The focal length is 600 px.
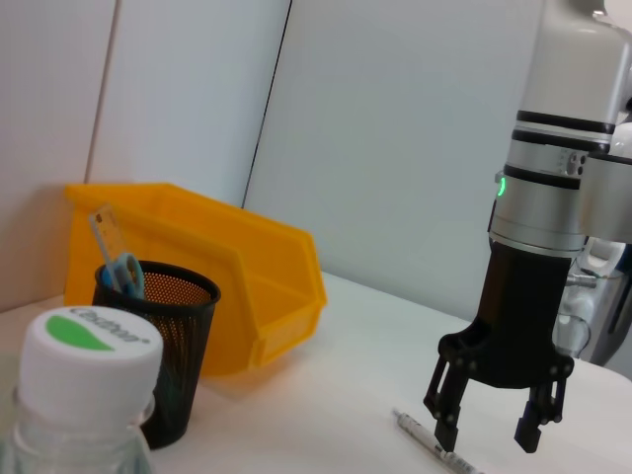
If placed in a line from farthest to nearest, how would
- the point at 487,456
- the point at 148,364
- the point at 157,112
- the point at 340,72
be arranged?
the point at 340,72 → the point at 157,112 → the point at 487,456 → the point at 148,364

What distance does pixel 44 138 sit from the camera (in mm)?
530

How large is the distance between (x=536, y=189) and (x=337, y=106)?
0.60 meters

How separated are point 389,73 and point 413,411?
0.53 metres

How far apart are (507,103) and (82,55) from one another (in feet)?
1.85

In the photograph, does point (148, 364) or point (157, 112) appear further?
point (157, 112)

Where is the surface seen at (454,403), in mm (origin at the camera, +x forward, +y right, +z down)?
(409, 98, 111)

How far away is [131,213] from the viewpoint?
1.667 feet

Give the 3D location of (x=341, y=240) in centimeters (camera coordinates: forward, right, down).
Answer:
(95.0, 5.0, 0.1)

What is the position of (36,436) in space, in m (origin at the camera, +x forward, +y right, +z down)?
(0.145, -0.065, 0.047)

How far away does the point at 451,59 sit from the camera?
0.86 m

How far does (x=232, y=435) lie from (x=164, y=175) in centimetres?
38.8

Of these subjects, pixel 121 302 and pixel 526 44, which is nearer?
pixel 121 302

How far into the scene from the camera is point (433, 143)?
884mm

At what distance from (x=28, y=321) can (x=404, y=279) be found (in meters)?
0.55

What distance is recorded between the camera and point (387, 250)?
92.7 centimetres

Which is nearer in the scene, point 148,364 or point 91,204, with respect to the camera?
point 148,364

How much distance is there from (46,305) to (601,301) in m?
1.84

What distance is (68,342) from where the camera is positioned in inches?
5.52

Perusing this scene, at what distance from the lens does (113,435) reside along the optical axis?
0.15 meters

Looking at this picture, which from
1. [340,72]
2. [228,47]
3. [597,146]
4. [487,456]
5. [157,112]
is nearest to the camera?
[597,146]

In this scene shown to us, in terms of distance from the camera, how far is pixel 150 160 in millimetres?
697

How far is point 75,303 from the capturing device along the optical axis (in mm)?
559
